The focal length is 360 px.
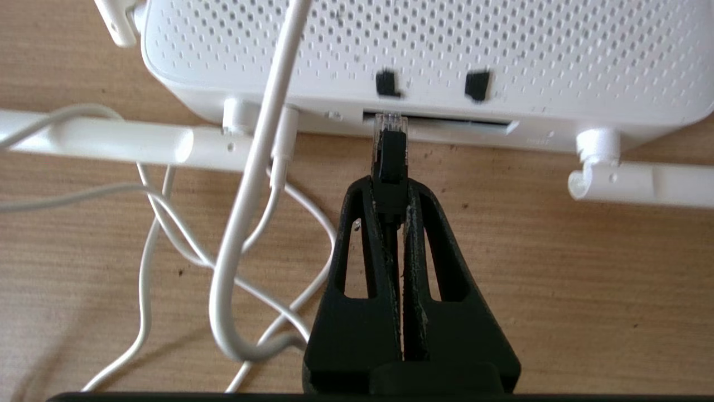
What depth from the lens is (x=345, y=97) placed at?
0.13 metres

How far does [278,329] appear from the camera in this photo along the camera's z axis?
0.15m

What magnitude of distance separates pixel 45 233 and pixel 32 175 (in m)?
0.03

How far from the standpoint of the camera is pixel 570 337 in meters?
0.15

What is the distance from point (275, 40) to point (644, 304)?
187 millimetres

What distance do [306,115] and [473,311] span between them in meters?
0.10

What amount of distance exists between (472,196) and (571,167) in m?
0.05

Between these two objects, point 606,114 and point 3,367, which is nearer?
point 606,114

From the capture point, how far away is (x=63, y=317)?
157 mm

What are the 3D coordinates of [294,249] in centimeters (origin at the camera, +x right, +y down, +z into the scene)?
(-2.8, 2.0, 16.1)

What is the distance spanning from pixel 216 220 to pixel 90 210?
0.194 ft

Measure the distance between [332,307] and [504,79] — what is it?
0.10 m

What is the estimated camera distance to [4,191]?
0.544ft

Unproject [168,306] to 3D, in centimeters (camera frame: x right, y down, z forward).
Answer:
(-8.3, 4.4, 15.7)

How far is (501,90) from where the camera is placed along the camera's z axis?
13.0 cm

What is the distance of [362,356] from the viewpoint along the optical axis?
0.07 metres

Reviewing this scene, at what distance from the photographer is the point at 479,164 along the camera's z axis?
16.5cm

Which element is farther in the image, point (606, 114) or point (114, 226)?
point (114, 226)

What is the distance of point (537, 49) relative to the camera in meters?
0.13

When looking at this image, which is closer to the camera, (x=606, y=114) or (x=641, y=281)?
(x=606, y=114)

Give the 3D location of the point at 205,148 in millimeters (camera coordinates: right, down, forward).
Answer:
(-58, -22, 138)
